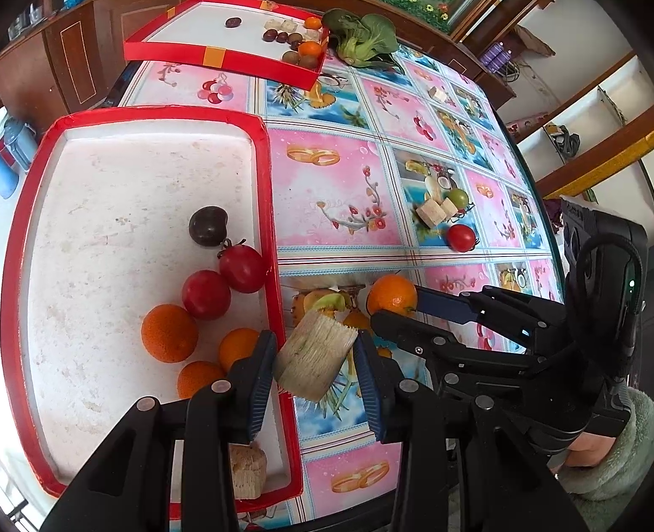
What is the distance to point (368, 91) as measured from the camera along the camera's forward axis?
311 mm

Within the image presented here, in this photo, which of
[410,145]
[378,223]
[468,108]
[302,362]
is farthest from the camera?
[468,108]

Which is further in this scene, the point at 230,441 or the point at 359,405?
the point at 359,405

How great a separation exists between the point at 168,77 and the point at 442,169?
363 mm

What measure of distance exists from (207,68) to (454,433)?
1.241 feet

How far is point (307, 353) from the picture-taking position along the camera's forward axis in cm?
10.0

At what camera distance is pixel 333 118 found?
0.262 m

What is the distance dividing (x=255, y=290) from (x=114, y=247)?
109 mm

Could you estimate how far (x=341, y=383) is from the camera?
0.608 ft

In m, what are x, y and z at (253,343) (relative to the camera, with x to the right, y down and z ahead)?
(-0.043, 0.045, 0.142)

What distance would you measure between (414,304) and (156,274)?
174 millimetres

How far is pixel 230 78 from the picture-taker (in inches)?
9.04

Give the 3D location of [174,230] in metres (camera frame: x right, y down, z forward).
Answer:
(-0.109, -0.026, 0.161)

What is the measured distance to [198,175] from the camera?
180 millimetres

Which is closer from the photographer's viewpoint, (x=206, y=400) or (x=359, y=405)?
(x=206, y=400)

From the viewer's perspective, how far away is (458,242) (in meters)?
0.255

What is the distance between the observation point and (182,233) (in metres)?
0.163
